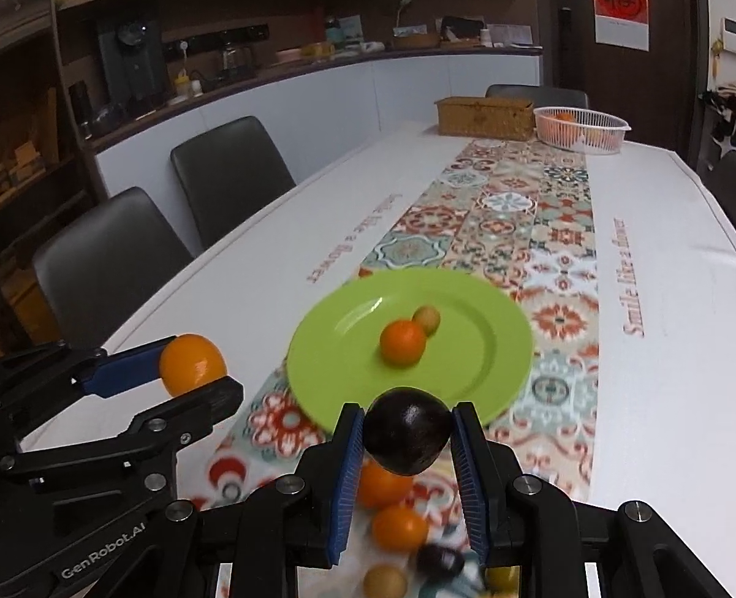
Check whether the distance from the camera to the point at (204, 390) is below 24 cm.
yes
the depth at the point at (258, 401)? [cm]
33
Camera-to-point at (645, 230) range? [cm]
45
